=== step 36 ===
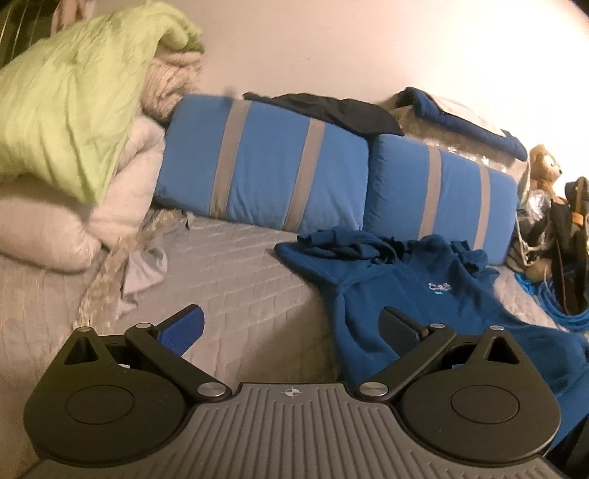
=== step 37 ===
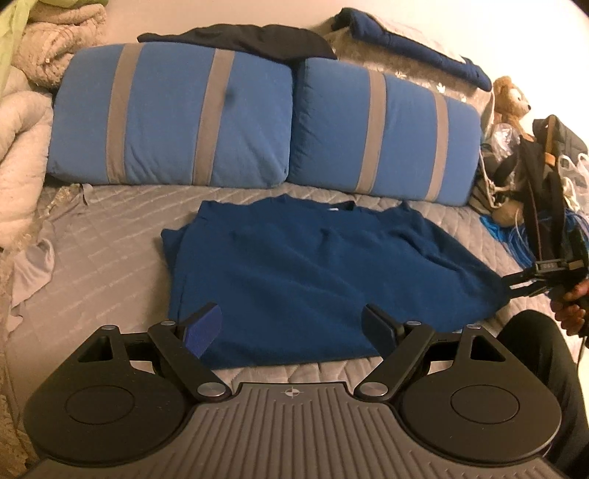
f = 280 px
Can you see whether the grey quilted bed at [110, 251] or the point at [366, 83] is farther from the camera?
The point at [366, 83]
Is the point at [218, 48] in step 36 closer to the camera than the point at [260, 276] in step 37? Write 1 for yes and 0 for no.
0
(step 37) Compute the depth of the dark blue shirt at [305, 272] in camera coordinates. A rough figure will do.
Approx. 14 inches
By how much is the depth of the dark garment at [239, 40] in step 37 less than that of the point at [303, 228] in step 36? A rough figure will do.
10 inches
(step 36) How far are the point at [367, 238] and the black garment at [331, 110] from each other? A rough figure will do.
Approx. 15 inches
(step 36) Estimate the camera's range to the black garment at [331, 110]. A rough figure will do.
Approx. 28 inches
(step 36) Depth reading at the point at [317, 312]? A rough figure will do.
Approx. 17 inches
